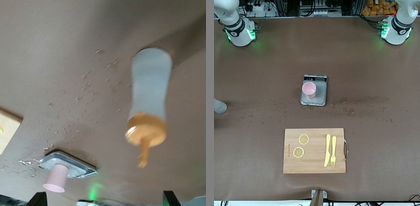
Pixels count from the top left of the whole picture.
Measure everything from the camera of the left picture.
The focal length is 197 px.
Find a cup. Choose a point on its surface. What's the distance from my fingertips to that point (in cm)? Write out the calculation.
Where the fingertips would meet: pixel (105, 193), depth ≈ 16.4 cm
Cup: pixel (57, 178), depth ≈ 68.8 cm
Forward = object depth - fingertip depth = 68.8 - 16.4 = 52.4 cm
Right of the fingertips ≈ -20.5 cm
Down from the fingertips ≈ 13.8 cm
Total distance = √(forward² + right² + down²) = √(52.4² + (-20.5)² + 13.8²) = 57.9 cm
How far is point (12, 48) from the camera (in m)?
0.378
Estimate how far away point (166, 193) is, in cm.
14.2
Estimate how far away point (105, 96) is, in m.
0.449
